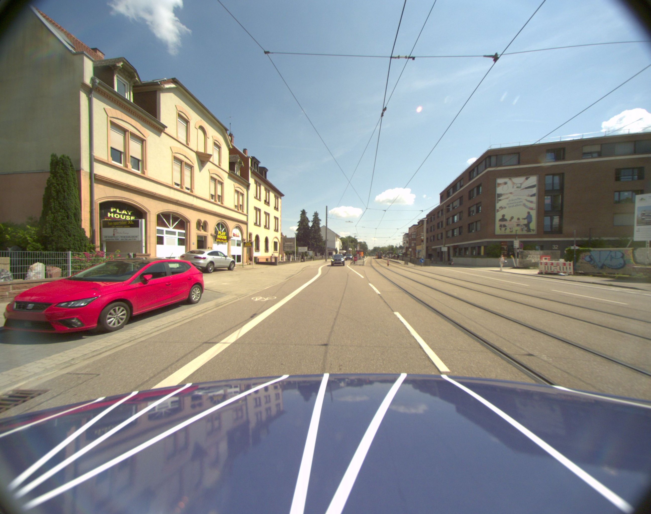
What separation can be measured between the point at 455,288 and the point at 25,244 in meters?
18.1

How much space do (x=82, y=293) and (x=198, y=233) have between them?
14.7 m

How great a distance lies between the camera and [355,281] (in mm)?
13339

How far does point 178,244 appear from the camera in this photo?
1690cm

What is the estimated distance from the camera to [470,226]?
4068 cm

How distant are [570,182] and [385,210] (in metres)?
31.5

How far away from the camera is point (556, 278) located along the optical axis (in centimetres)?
1609

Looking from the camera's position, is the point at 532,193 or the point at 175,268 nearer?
the point at 175,268

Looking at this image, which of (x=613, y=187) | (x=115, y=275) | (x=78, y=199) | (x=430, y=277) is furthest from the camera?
(x=613, y=187)

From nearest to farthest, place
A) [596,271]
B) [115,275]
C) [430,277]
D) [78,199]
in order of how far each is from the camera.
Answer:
[115,275]
[78,199]
[430,277]
[596,271]

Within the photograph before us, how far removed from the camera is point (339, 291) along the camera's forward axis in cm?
993

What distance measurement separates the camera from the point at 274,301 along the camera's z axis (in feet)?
27.4

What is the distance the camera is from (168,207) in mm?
15119

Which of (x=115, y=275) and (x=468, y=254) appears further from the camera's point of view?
(x=468, y=254)

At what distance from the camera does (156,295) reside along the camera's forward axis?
5.71 meters

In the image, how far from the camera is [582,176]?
101 feet

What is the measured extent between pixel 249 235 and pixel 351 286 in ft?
61.6

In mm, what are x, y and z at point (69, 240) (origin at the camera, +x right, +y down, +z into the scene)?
(-10795, -808, 9576)

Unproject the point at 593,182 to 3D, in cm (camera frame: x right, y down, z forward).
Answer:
(3567, -1037, 3062)

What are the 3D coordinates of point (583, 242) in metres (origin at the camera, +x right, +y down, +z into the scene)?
(34.56, -2.31, 30.77)

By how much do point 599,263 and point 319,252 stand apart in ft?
215

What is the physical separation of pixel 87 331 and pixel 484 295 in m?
11.8
